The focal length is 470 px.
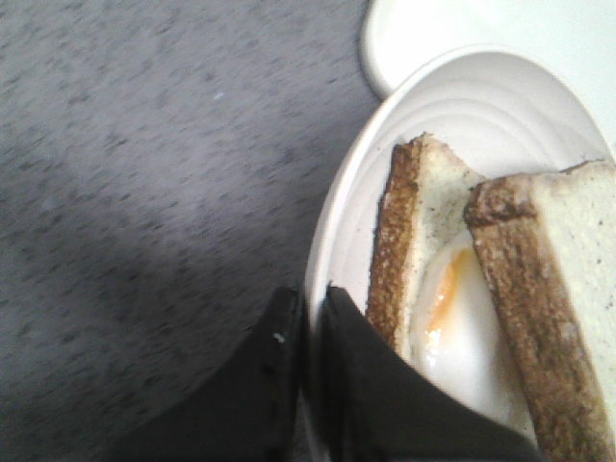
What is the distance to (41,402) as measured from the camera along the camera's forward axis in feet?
0.504

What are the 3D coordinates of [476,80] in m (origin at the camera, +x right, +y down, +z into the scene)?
(0.063, -0.048, 0.178)

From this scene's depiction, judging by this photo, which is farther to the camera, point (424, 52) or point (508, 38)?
point (508, 38)

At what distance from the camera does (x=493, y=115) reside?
0.192 m

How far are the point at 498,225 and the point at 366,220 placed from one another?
0.161 ft

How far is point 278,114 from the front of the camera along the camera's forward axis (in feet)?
0.731

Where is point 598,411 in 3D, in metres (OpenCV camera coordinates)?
(0.095, 0.066, 0.156)

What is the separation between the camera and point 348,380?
0.078m

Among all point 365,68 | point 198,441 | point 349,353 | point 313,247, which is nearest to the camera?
point 198,441

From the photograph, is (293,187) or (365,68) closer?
(293,187)

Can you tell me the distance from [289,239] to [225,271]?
33mm

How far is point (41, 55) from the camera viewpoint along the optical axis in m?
0.174

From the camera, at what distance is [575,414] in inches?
6.14

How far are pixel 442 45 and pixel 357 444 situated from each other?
0.280m

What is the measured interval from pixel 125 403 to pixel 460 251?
0.132 metres

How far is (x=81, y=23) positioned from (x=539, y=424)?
0.727ft

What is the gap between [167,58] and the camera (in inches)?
7.86

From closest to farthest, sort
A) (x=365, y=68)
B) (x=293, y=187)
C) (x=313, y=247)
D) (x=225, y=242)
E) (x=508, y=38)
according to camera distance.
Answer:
(x=313, y=247)
(x=225, y=242)
(x=293, y=187)
(x=365, y=68)
(x=508, y=38)

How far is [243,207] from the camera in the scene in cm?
20.1

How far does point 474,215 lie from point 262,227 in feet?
0.283

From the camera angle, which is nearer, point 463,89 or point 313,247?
point 313,247

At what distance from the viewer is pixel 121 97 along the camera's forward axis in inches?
7.34

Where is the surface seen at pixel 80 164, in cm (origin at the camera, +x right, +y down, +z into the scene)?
(-8.4, -1.7, 17.4)
